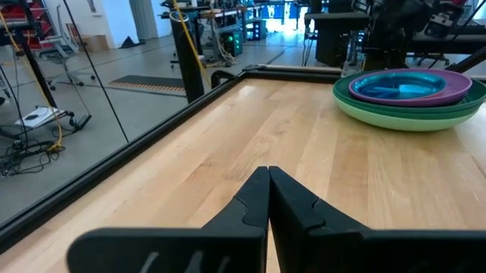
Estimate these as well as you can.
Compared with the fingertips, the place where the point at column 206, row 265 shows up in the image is lower.
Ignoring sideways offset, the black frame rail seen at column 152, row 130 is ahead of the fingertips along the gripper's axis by 0.335 m.
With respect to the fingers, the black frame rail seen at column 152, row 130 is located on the left.
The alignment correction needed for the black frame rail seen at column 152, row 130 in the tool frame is 0.183 m left and 0.084 m down.
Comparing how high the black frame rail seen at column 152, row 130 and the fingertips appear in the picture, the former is higher.
